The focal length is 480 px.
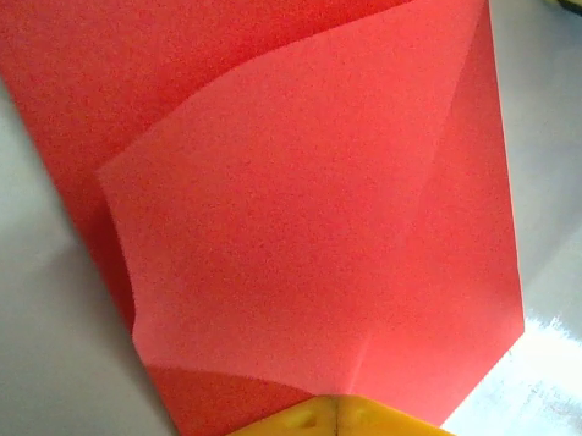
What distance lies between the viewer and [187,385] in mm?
72

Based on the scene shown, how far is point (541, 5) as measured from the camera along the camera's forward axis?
121 millimetres

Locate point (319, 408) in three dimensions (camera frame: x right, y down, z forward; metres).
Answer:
(0.005, 0.033, 0.082)

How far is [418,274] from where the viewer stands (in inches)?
4.04

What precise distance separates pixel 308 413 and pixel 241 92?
0.05m

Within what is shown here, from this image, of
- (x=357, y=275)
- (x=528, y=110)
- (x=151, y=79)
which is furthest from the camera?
(x=528, y=110)

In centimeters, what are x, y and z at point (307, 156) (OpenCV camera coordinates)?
(0.3, -1.0, 8.0)

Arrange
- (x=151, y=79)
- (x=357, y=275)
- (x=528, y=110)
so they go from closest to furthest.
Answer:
(x=151, y=79) < (x=357, y=275) < (x=528, y=110)

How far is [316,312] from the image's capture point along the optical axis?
8.5 cm

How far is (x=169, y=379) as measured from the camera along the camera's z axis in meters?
0.07

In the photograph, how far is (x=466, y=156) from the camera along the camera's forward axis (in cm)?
10.9

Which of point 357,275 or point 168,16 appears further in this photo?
point 357,275

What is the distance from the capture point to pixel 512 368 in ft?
0.46

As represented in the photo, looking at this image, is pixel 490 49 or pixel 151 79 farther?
pixel 490 49

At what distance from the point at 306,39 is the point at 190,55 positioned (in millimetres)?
21

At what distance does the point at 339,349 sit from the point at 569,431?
0.15 meters

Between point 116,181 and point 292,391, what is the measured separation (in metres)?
0.05

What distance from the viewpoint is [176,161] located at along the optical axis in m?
0.07

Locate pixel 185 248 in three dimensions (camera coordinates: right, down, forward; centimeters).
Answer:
(-1.5, 0.4, 6.9)

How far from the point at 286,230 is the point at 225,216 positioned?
12 mm

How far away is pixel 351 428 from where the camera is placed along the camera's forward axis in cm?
7.4

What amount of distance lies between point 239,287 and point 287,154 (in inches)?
0.88

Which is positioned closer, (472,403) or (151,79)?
(151,79)
